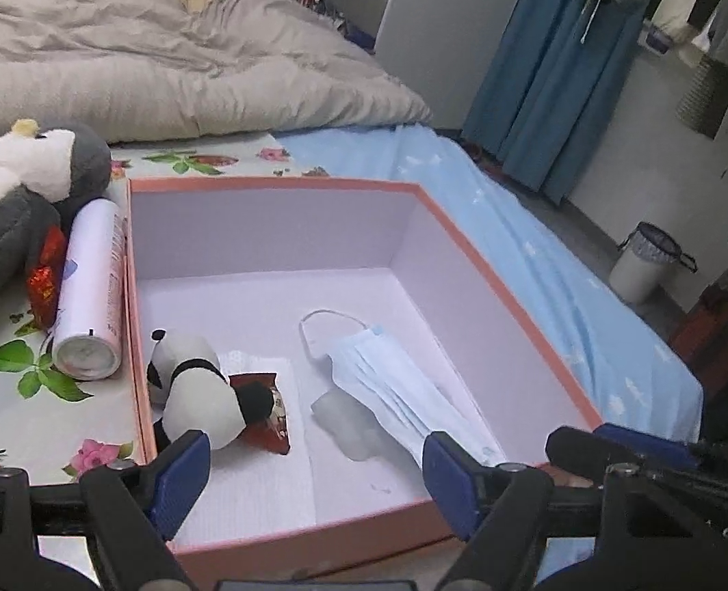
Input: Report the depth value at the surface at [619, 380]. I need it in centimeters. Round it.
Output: About 59 cm from the camera.
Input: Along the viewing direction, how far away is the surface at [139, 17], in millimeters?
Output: Close to 826 mm.
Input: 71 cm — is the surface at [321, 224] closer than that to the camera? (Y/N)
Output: Y
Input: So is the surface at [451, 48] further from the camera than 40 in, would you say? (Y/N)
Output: Y
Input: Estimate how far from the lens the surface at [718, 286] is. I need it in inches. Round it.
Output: Roughly 54 in from the viewpoint.
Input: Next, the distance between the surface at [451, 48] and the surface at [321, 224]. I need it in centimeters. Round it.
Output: Close to 191 cm.
